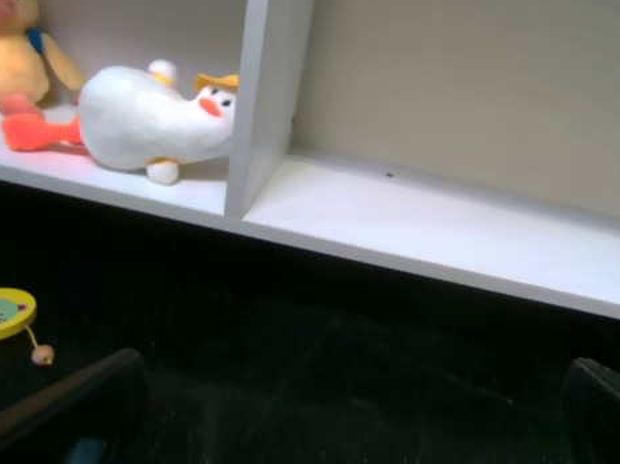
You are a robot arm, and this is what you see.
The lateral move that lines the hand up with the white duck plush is 149 millimeters left.
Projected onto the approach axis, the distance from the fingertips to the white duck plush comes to 231 millimeters.
